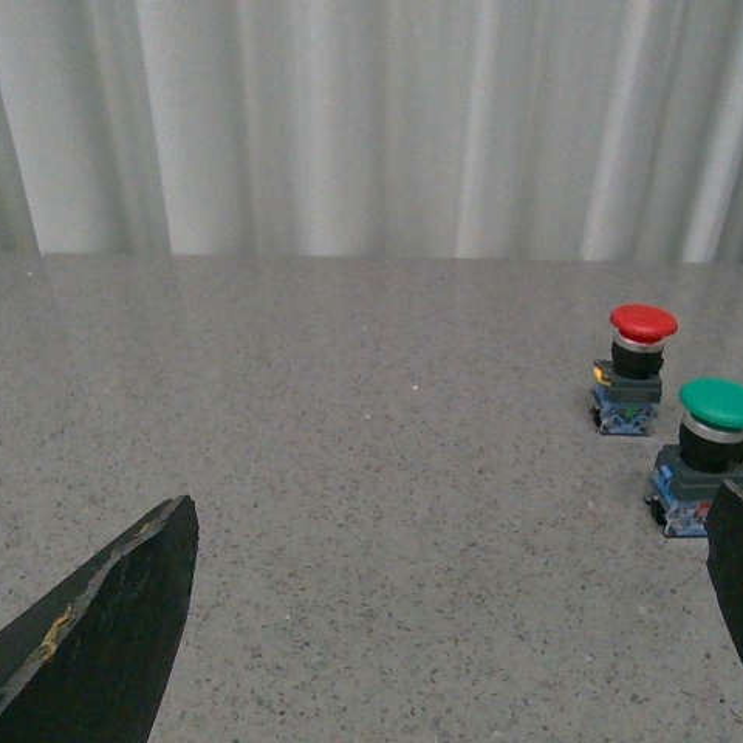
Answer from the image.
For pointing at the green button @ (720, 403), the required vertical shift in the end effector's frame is down.
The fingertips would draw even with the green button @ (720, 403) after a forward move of 6 in.
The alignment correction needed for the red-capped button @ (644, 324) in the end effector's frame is 6 in right and 3 in down.
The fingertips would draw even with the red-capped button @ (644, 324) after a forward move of 10 in.
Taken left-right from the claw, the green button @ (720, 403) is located 6 in right.
